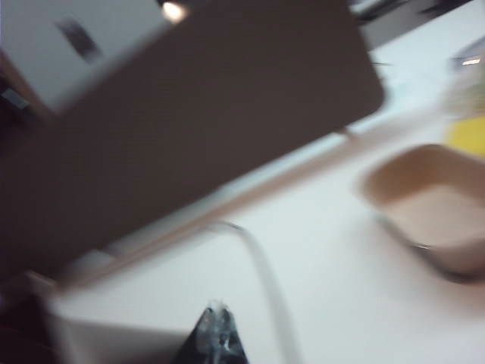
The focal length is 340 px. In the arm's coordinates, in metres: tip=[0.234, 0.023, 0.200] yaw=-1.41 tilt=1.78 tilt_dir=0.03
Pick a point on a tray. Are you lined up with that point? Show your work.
Tray: at (428, 204)
Going straight down, the gripper lands: below the image
Offset right in the image ≈ 0.134 m
Offset up in the image ≈ 0.275 m
Image right, in the arm's axes = (cos(yaw), sin(yaw)) = (cos(-1.41), sin(-1.41)) = (0.160, -0.987)
Image up, in the arm's axes = (-sin(yaw), cos(yaw)) = (0.987, 0.160)
Move = offset right × image right + offset up × image up = 0.134 × (0.160, -0.987) + 0.275 × (0.987, 0.160) = (0.293, -0.088) m
Goal = tip + move = (0.234, 0.023) + (0.293, -0.088) = (0.527, -0.065) m
Distance to move = √(0.293² + (-0.088)²) = 0.306 m
Lined up (within 0.02 m)? 0.306 ≥ 0.02, so no
